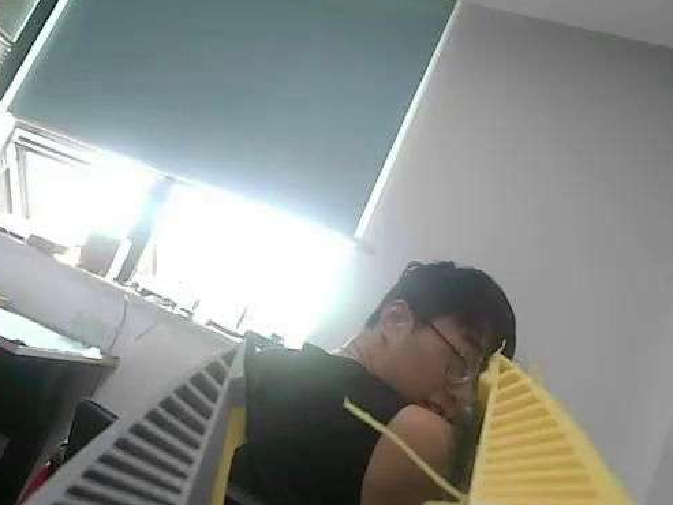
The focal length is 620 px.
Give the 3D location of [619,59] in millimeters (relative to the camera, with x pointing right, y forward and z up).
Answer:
(783, 1746, 536)

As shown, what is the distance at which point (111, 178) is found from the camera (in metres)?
2.155

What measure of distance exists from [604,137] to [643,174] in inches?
5.56

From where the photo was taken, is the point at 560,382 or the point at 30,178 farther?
the point at 30,178

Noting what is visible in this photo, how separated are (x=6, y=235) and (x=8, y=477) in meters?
0.821

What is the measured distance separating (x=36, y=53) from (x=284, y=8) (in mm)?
904

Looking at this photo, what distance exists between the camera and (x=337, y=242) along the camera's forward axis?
180.3cm

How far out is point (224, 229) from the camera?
2024mm

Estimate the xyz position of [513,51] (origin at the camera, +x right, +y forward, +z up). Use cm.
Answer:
(51.4, 181.2, 58.4)

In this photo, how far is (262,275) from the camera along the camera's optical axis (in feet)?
6.433

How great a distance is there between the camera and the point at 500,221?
5.622 feet

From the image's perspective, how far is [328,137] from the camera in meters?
1.869

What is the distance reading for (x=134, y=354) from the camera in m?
1.995

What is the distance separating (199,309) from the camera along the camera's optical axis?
6.510ft

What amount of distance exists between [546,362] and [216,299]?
1.000 metres
